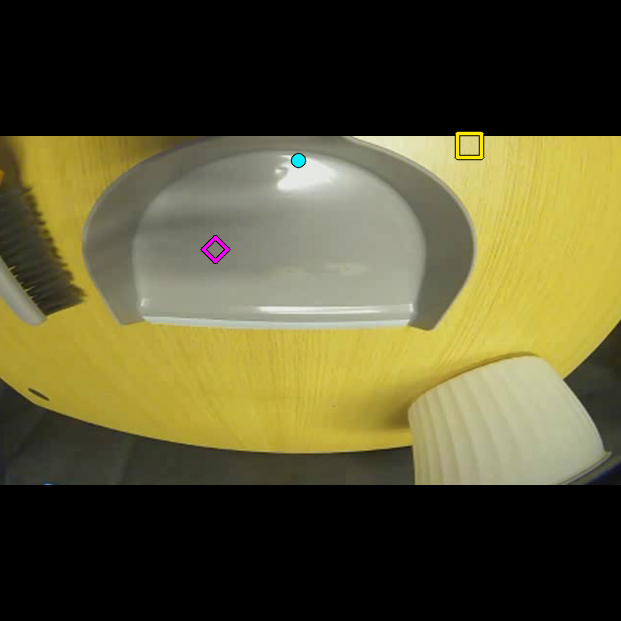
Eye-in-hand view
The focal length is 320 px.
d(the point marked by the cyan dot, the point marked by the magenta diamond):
6.9 centimetres.
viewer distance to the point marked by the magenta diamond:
15.7 centimetres.
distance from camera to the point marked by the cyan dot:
12.6 centimetres.
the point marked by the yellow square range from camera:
12.0 centimetres.
